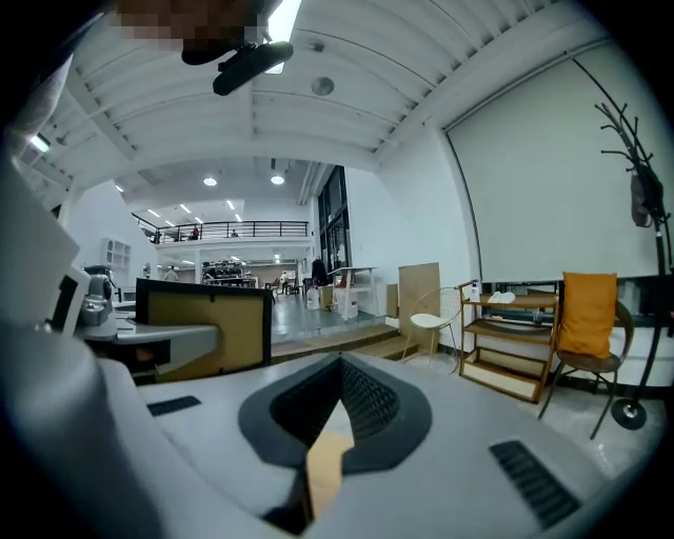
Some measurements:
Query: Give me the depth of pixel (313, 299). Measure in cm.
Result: 338.9 centimeters.
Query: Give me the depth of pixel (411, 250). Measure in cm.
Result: 193.9 centimeters.
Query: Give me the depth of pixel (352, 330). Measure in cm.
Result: 207.6 centimeters.
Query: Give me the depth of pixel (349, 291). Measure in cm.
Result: 222.6 centimeters.
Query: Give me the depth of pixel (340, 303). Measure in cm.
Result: 257.9 centimeters.
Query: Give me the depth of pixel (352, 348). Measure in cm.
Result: 170.4 centimeters.
